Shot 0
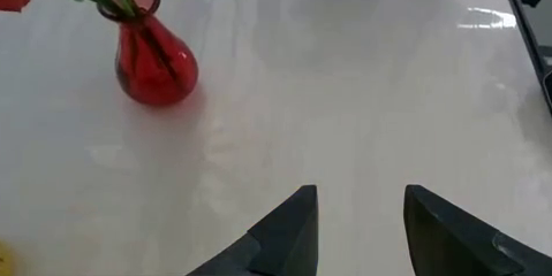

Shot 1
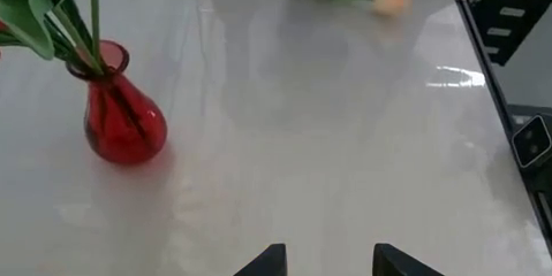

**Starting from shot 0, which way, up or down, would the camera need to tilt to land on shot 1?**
Up.

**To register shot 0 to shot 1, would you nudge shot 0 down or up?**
Down.

